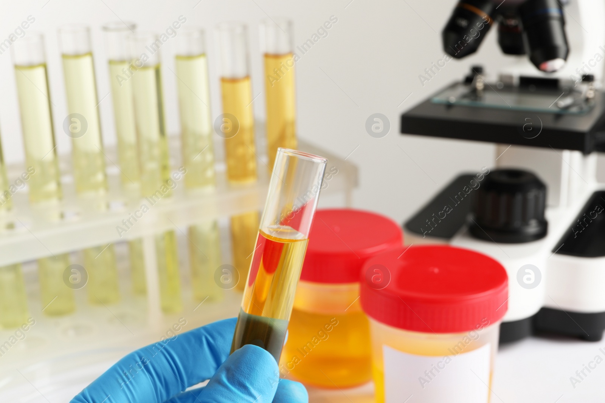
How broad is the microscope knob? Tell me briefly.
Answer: The microscope knob measures 0.044m across.
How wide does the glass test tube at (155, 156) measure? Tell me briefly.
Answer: The glass test tube at (155, 156) has a width of 0.014m.
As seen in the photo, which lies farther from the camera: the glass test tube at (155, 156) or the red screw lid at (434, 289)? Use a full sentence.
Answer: Seen from the camera, of the glass test tube at (155, 156) and the red screw lid at (434, 289) the further one is the glass test tube.
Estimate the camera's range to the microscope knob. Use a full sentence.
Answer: Judging by eye, the microscope knob is 0.486m from the camera.
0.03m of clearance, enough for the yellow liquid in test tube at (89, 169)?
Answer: yes
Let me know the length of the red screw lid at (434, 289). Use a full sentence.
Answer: Based on the photo, the length of the red screw lid at (434, 289) is estimated at 0.063m.
